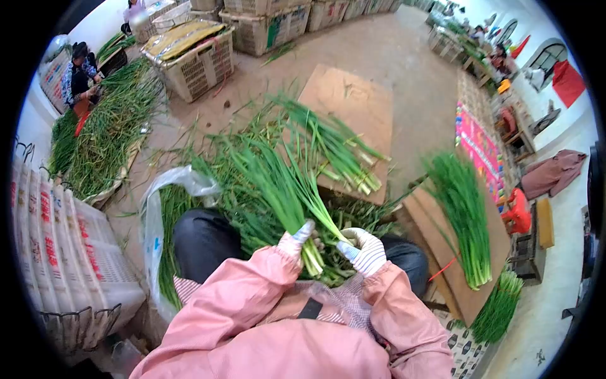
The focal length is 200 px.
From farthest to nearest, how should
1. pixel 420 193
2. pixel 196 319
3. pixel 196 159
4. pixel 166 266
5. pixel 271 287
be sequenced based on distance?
pixel 196 159, pixel 166 266, pixel 420 193, pixel 271 287, pixel 196 319

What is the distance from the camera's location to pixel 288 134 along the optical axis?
552 millimetres

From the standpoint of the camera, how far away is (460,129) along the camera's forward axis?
125.3 centimetres

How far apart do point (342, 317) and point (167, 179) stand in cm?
65.3

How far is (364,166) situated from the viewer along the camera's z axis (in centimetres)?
53.8

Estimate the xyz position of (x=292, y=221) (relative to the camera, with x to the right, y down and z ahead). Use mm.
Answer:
(-34, 65, 408)

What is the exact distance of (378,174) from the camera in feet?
1.798

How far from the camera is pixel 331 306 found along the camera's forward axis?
358 mm

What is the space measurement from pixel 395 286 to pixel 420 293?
0.672 m

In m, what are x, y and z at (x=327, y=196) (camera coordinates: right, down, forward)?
(0.059, 0.019, 0.600)

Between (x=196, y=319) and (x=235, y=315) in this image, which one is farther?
(x=235, y=315)

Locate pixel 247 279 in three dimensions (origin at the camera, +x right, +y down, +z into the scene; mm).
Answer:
(-110, 161, 314)

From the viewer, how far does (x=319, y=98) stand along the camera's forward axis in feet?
2.060

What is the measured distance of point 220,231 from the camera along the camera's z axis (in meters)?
0.387

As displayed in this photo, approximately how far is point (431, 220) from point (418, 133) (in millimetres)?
891

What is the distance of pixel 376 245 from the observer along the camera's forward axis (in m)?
0.346

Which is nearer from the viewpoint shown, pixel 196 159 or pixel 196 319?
pixel 196 319

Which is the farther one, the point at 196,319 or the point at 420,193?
the point at 420,193

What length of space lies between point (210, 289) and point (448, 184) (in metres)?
0.685

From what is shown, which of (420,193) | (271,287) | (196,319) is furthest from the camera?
(420,193)

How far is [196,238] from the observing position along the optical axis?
34.7 centimetres

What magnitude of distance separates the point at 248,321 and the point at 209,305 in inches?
3.19

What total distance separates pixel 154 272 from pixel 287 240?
1.750ft
